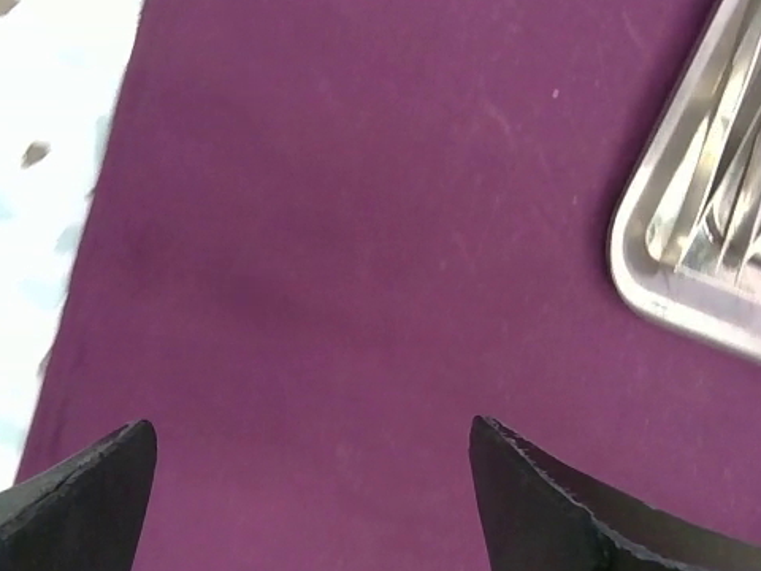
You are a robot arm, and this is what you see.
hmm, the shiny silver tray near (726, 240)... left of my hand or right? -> Right.
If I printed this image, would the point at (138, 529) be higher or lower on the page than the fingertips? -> Lower.
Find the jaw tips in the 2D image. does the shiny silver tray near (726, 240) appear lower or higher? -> Higher.
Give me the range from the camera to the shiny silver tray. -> 24.2 cm.
